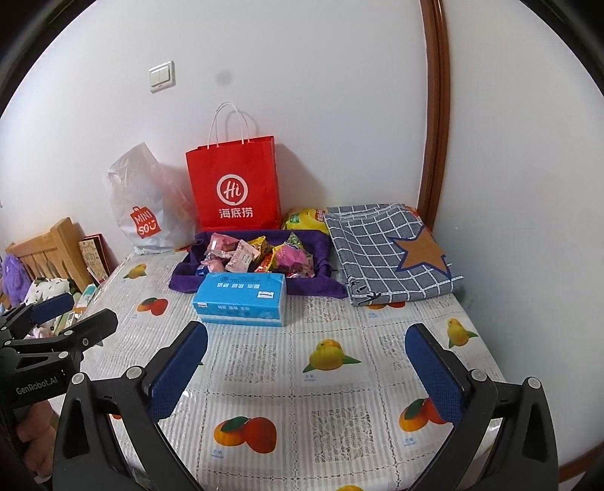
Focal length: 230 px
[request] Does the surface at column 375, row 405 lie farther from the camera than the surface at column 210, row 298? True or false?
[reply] False
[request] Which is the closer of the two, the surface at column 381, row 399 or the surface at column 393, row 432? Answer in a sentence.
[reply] Of the surface at column 381, row 399 and the surface at column 393, row 432, nearest the camera position is the surface at column 393, row 432.
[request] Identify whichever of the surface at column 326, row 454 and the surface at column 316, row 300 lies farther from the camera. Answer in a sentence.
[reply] In this photo, of the surface at column 326, row 454 and the surface at column 316, row 300, the more distant one is the surface at column 316, row 300.
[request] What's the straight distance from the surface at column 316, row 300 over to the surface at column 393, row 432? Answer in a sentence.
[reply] The actual distance between the surface at column 316, row 300 and the surface at column 393, row 432 is close to 0.278 m.
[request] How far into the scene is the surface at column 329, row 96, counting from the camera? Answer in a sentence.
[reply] The camera sees the surface at column 329, row 96 at a depth of 0.522 m.
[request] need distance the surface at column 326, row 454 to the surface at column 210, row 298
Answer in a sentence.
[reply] The distance separating the surface at column 326, row 454 and the surface at column 210, row 298 is roughly 0.298 m.
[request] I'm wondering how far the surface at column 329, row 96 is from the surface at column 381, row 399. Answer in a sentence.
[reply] The estimated distance from the surface at column 329, row 96 to the surface at column 381, row 399 is 0.683 m.
